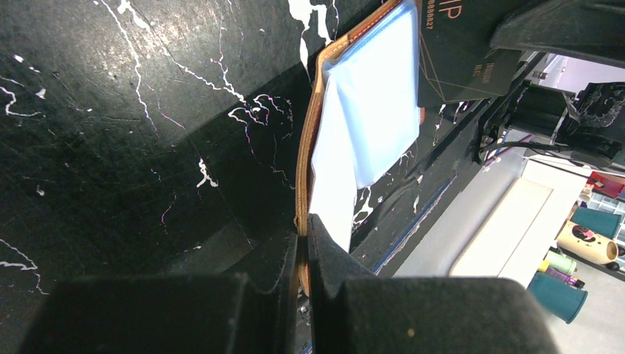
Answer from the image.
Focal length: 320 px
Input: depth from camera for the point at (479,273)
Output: It's 63.2 centimeters away.
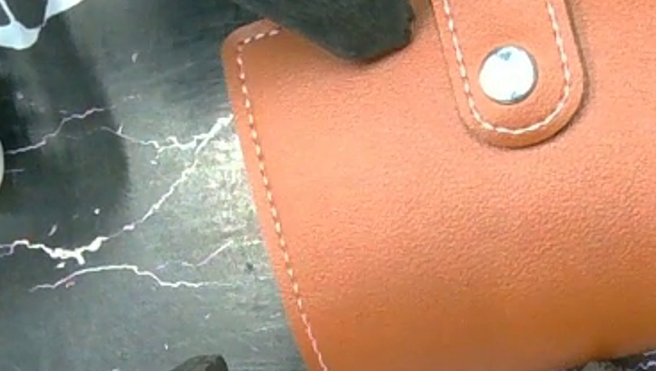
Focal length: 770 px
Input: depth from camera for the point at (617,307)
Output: It's 12.8 centimeters away.
